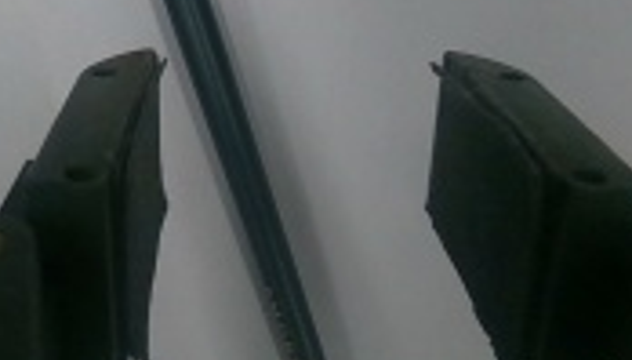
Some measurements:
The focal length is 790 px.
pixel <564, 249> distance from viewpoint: 8 cm
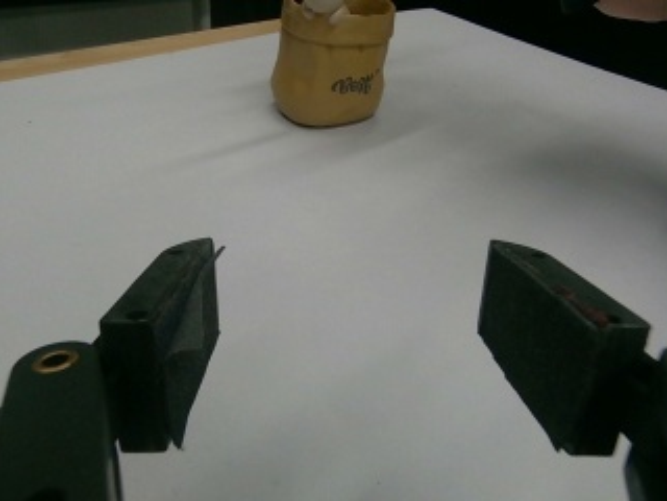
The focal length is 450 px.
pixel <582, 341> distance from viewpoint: 7 cm
